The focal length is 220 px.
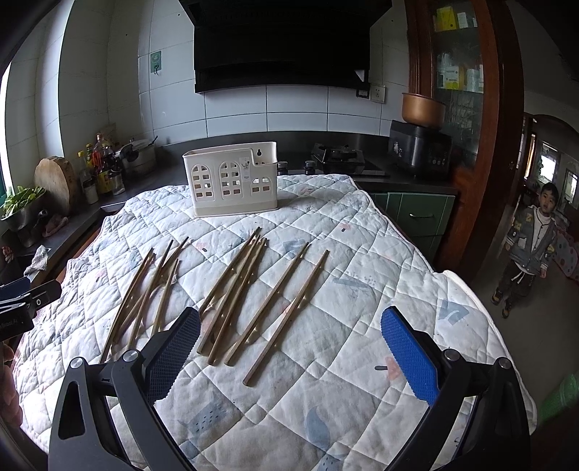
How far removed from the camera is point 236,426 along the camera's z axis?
146 millimetres

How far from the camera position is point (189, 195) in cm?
59.1

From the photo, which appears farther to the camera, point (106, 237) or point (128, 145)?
point (128, 145)

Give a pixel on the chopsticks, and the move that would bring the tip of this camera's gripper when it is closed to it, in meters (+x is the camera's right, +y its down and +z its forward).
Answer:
(240,292), offset (-0.064, 0.023, 0.153)

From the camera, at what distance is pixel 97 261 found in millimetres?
343

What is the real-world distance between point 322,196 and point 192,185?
0.313m

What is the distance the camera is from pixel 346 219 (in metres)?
0.453

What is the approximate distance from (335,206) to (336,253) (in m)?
0.179

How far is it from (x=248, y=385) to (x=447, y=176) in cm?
115.1

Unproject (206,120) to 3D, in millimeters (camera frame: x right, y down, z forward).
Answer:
(-445, -684, 1003)

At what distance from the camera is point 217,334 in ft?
0.759

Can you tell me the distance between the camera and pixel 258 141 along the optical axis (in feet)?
3.584

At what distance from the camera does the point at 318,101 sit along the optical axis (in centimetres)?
100.9

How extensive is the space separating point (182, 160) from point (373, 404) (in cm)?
130.8

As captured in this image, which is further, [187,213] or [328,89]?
[328,89]

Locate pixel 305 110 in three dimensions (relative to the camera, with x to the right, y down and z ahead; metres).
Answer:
(0.091, -0.733, 1.036)

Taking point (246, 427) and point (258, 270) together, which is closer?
point (246, 427)

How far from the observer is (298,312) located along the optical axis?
261mm
